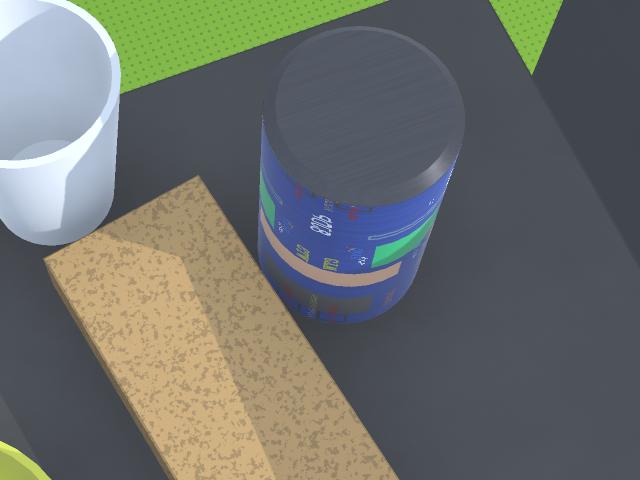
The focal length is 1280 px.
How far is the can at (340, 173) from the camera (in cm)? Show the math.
Physical size ≈ 6.5 cm
Edge pixels: (260, 171), (449, 178)
Size in pixels = √((449 - 260)² + (178 - 171)²) = 189 px
Distance = focal length × physical size / size in pixels = 1280 × 6.5 / 189 = 44.0 cm
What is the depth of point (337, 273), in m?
0.457
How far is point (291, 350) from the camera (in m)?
0.475
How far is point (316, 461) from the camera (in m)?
0.460
